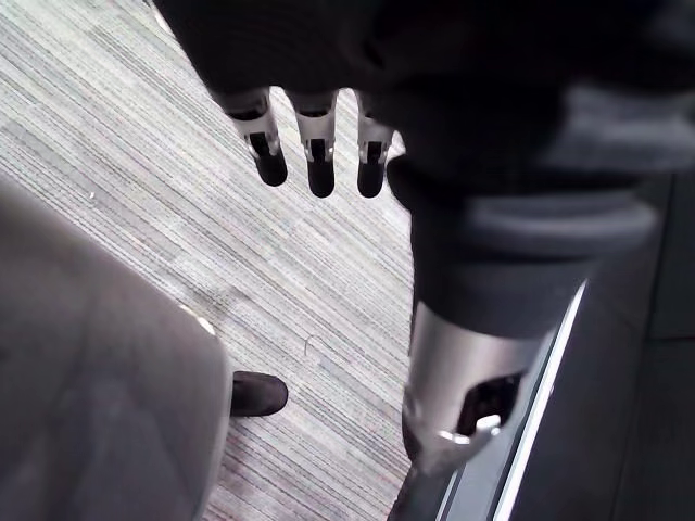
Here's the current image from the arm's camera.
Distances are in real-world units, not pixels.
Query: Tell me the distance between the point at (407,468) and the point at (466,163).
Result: 65.4cm
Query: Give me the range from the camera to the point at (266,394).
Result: 49.7cm
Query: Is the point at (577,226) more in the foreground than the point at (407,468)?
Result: Yep
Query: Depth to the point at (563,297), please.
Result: 7.1cm
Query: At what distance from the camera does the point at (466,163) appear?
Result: 5.8cm
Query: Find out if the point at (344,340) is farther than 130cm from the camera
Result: Nope
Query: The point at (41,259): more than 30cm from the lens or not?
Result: Nope
